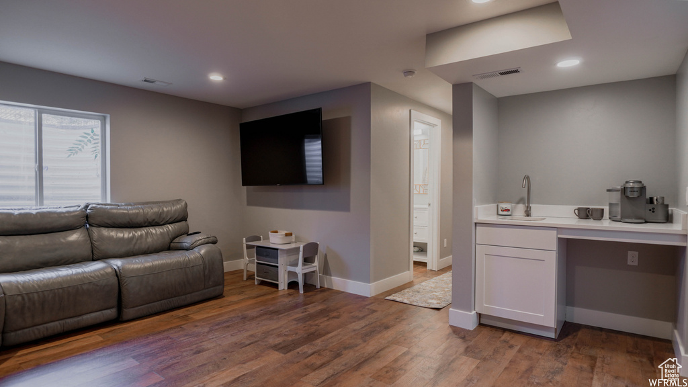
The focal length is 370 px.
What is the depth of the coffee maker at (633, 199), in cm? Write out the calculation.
Opposite edges: (634, 180), (632, 223)
True size ≈ 31.9 cm
Size in pixels = √((634 − 632)² + (223 − 180)²) = 43 px
Depth = focal length × true size / size in pixels = 370 × 31.9 / 43 = 274.5 cm
